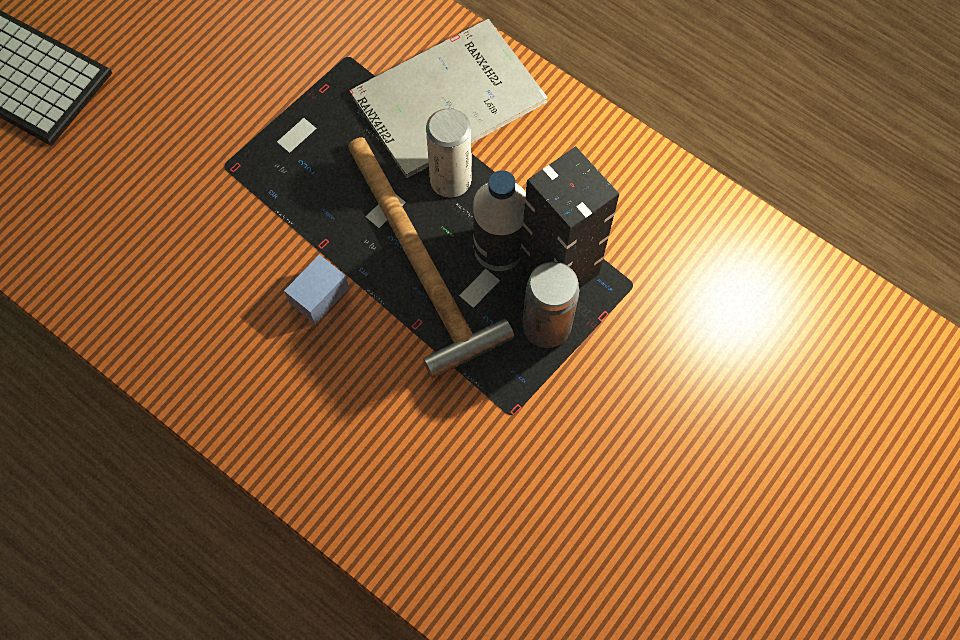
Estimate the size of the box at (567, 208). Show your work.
True size: about 13.0 cm
Edge pixels: (554, 261), (581, 153)
Apparent size = sqrt((581 - 554)^2 + (261 - 153)^2) = 111 px
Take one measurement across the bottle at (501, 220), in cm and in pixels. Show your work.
True size: about 5.5 cm
Edge pixels: (474, 218), (522, 222)
Apparent size = sqrt((522 - 474)^2 + (222 - 218)^2) = 48 px
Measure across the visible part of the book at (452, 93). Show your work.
True size: about 21.6 cm
Edge pixels: (377, 134), (517, 59)
Apparent size = sqrt((517 - 377)^2 + (134 - 59)^2) = 159 px
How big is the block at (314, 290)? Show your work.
True size: about 6.9 cm
Edge pixels: (297, 309), (336, 268)
Apparent size = sqrt((336 - 297)^2 + (309 - 268)^2) = 57 px
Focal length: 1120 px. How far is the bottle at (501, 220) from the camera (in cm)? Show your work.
Distance = focal length * true size / apparent size = 1120 * 5.5 / 48 = 128.3 cm
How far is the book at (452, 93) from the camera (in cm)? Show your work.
Distance = focal length * true size / apparent size = 1120 * 21.6 / 159 = 152.2 cm
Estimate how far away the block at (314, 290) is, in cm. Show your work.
Distance = focal length * true size / apparent size = 1120 * 6.9 / 57 = 135.6 cm
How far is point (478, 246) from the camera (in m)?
1.35
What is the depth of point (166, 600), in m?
1.87
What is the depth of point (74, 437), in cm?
197.1
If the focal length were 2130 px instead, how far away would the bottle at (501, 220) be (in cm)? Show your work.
Distance = focal length * true size / apparent size = 2130 * 5.5 / 48 = 244.1 cm
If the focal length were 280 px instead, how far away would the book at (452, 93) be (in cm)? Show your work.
Distance = focal length * true size / apparent size = 280 * 21.6 / 159 = 38.0 cm
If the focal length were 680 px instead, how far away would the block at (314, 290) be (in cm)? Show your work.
Distance = focal length * true size / apparent size = 680 * 6.9 / 57 = 82.3 cm
